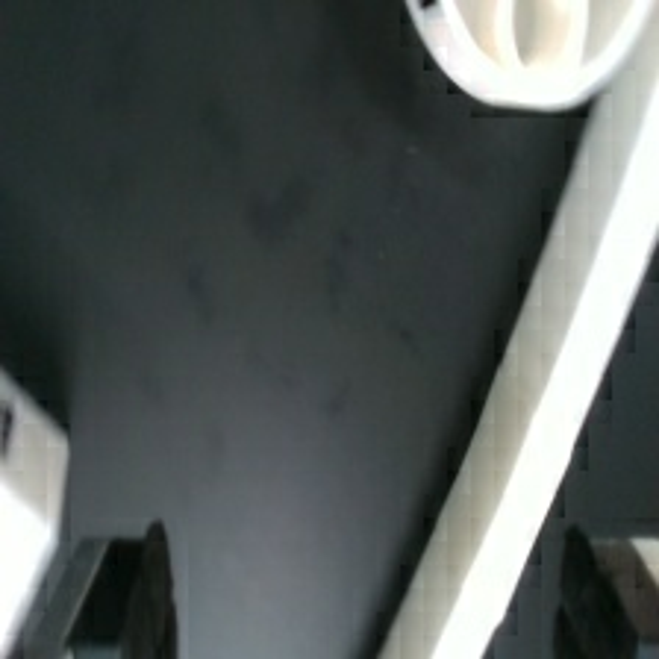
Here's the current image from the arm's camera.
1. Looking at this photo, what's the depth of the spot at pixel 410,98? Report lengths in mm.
The estimated depth of the spot at pixel 410,98 from the camera is 191 millimeters.
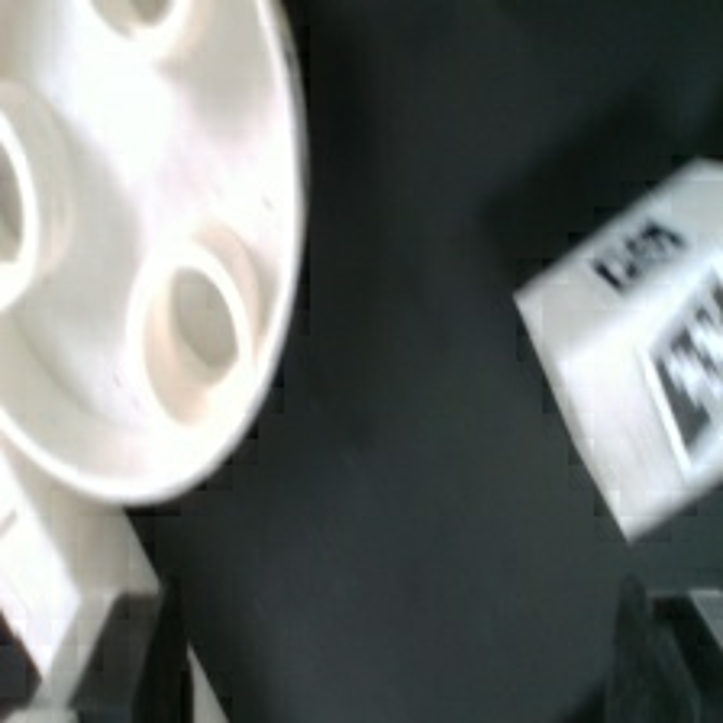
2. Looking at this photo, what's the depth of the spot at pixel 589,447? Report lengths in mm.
The estimated depth of the spot at pixel 589,447 from the camera is 143 millimeters.
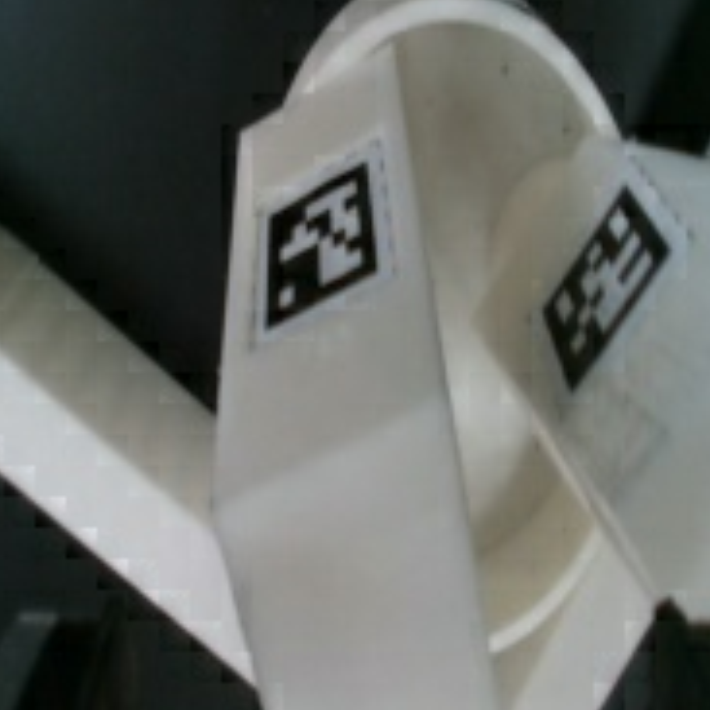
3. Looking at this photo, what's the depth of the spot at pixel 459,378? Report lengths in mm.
The estimated depth of the spot at pixel 459,378 from the camera is 173 millimeters.
